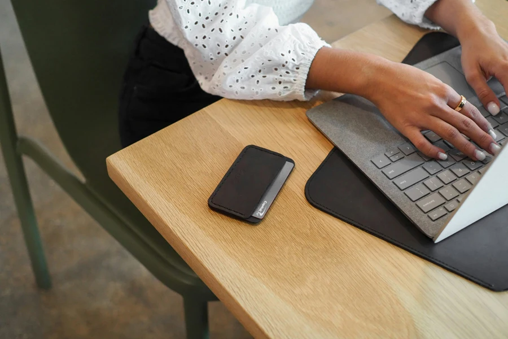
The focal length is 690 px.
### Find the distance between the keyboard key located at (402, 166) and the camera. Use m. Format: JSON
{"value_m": 0.748}

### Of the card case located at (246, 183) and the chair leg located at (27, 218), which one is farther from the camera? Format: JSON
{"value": "chair leg"}

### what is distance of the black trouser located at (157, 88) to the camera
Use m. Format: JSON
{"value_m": 1.001}

